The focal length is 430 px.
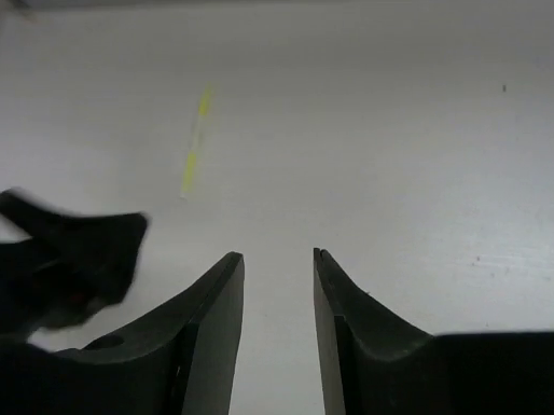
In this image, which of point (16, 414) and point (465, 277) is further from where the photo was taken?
point (465, 277)

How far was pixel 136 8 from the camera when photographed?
0.58 m

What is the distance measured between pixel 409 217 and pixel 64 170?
42.1cm

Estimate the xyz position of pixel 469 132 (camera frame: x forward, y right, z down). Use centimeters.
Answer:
(40.4, 18.7, -7.3)

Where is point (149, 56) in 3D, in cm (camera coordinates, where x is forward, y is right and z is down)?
(54.7, -16.3, -19.3)

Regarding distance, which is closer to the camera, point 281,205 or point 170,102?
point 281,205

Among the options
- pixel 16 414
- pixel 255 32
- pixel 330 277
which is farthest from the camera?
pixel 255 32

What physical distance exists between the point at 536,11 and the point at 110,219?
443 mm

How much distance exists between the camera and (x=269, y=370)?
40.8 centimetres

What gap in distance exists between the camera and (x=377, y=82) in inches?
17.51

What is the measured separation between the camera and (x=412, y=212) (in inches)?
15.87

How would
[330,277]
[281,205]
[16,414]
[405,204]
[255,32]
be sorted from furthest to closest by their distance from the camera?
[255,32] → [281,205] → [405,204] → [330,277] → [16,414]

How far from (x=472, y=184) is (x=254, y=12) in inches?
12.80

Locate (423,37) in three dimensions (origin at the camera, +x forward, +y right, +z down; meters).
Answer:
(0.441, 0.154, -0.180)

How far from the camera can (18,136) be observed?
58.0 cm

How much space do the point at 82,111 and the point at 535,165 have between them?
1.729ft

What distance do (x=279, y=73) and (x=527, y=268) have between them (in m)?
0.32

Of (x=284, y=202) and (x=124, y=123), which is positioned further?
(x=124, y=123)

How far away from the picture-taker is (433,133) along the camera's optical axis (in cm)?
41.4

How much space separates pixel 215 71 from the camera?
1.676 ft

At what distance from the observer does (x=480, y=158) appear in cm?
39.5

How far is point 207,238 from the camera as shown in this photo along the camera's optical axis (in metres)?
0.46

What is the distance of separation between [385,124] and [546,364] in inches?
16.60
